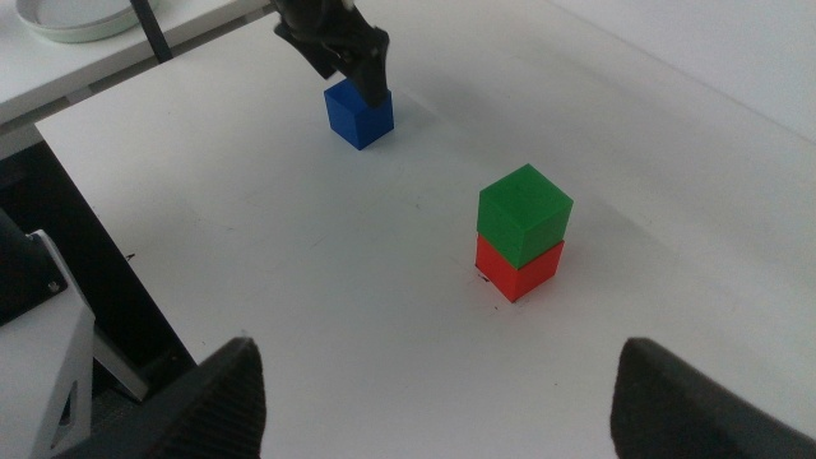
Prompt: Which way is the green cube from the gripper, left or right?
(A) left
(B) right
Response: B

Prompt: In the direction the gripper is pointing, how far off is the green cube?
(A) 0.302 m
(B) 0.440 m
Response: A

